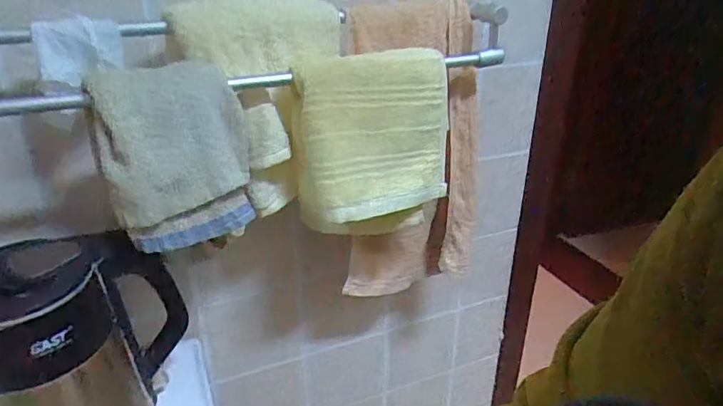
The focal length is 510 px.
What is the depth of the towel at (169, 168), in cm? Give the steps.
Edge pixels: (160, 66), (186, 247)
Physical size: about 18.1 cm
Size in pixels = sqrt((186 - 160)^2 + (247 - 66)^2) = 183 px
Distance from the camera = focal length * physical size / size in pixels = 510 * 18.1 / 183 = 50.4 cm
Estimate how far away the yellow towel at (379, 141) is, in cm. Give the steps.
Edge pixels: (372, 52), (372, 234)
Physical size: about 20.9 cm
Size in pixels = 234 - 52 = 182 px
Distance from the camera = focal length * physical size / size in pixels = 510 * 20.9 / 182 = 58.6 cm
